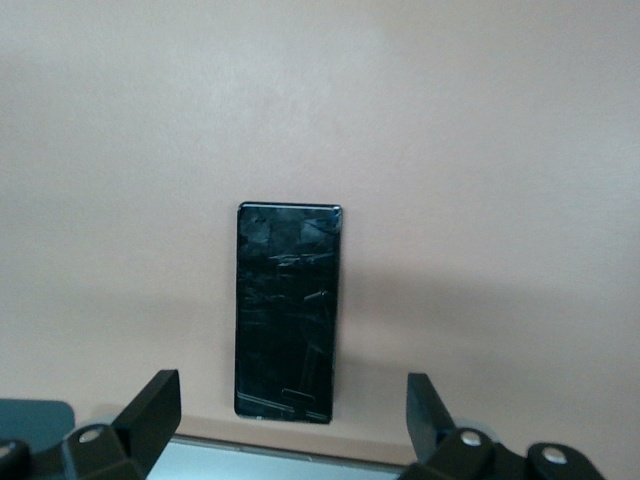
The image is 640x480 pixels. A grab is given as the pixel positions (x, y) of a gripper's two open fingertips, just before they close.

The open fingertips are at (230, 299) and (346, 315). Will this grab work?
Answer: Yes

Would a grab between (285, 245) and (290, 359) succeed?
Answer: No

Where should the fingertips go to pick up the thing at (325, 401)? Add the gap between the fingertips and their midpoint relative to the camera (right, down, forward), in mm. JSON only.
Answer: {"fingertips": [[225, 309], [350, 316]], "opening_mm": 90, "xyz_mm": [-25, 51, 276]}

